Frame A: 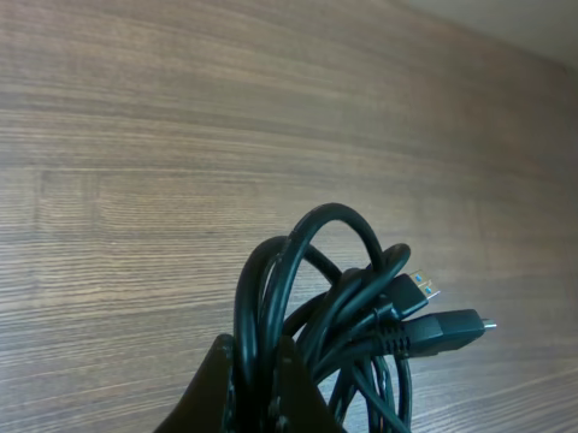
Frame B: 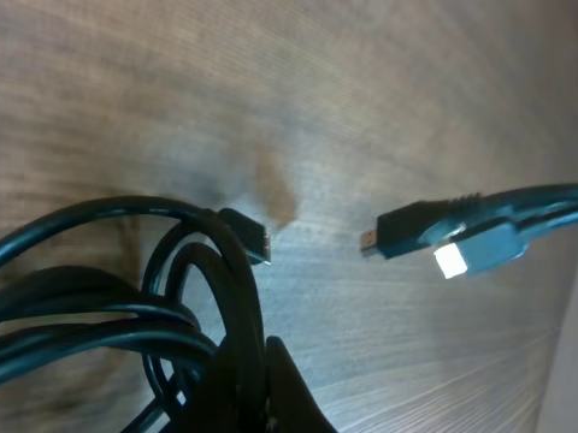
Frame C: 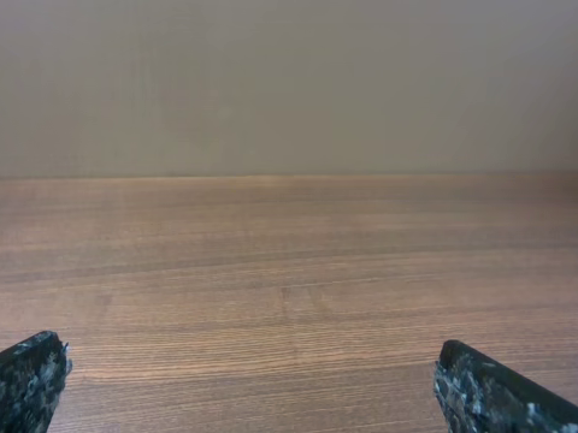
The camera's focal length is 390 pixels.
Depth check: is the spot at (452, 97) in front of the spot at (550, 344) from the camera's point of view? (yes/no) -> No.
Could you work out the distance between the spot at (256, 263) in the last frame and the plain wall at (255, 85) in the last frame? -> Approx. 28.4 centimeters.
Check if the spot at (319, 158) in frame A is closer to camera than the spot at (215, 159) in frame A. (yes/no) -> No.
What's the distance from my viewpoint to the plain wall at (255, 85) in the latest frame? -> Approx. 57.0 centimeters.
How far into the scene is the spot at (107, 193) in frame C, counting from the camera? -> Approx. 53.6 centimeters.
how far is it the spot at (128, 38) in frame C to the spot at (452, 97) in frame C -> Approx. 49.6 centimeters.
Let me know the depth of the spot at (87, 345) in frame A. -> Approx. 24.3 centimeters.
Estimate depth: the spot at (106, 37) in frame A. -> Approx. 31.1 centimeters.
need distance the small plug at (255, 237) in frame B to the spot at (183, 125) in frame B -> Approx. 4.9 centimeters.
